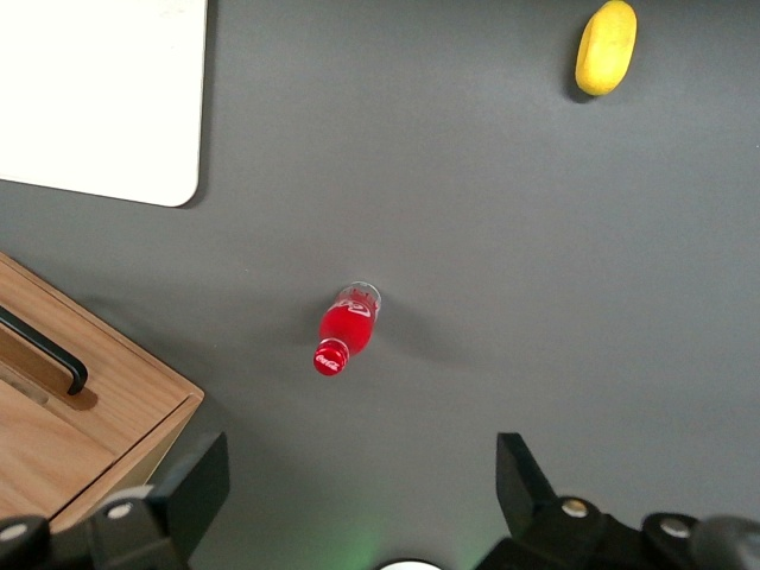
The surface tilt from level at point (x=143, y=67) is 1 degree.
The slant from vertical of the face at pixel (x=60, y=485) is 1 degree.
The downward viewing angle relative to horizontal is 75 degrees.
